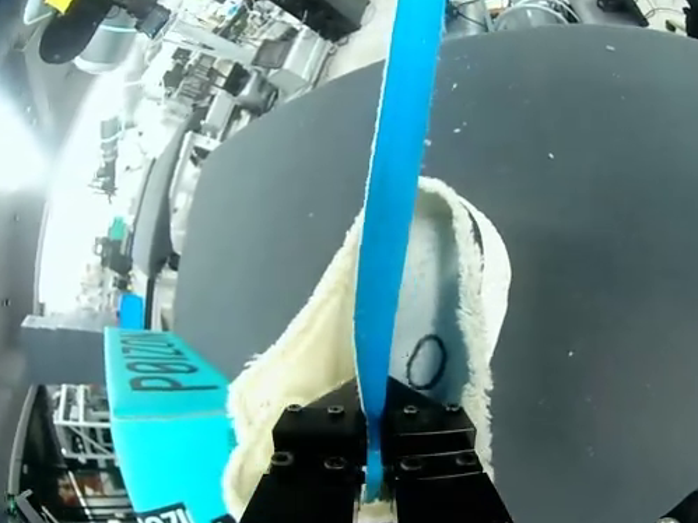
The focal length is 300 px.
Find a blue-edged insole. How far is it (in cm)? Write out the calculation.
Pixel: (395, 199)
Endpoints: (363, 212), (413, 219)
Size in pixels = √((413 − 363)² + (219 − 212)²) = 50 px
Physical size ≈ 1.1 cm
Distance = focal length × physical size / size in pixels = 300 × 1.1 / 50 = 6.6 cm
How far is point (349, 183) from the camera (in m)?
0.227
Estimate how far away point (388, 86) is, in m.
0.053
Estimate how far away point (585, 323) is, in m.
0.115
